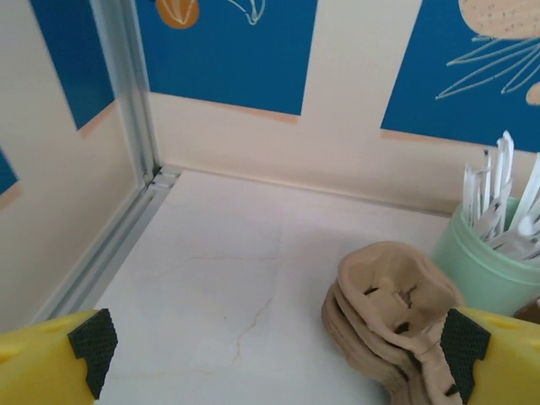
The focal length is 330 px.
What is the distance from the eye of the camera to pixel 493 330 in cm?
7.4

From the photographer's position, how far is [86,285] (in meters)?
0.430

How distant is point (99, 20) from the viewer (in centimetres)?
43.2

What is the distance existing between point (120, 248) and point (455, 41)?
52.9 cm

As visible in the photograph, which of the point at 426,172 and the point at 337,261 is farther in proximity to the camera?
the point at 426,172

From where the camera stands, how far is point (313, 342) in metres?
0.382

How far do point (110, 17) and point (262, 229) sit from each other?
0.362 m

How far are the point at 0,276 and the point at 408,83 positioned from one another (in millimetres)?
555

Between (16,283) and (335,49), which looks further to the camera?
(335,49)

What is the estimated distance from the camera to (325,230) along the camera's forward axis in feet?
1.691

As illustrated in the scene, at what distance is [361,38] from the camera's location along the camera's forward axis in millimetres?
432

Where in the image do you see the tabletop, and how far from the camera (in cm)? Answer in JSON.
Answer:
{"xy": [211, 287], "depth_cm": 42.7}

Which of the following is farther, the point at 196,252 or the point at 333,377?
the point at 196,252

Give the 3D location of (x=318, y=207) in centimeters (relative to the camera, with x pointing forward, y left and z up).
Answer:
(55.3, -8.0, -0.8)

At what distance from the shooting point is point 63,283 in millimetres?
445

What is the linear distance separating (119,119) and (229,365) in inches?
16.04

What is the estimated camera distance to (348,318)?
312 millimetres

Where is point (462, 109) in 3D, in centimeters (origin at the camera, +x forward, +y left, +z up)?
(46.8, -27.4, 13.2)
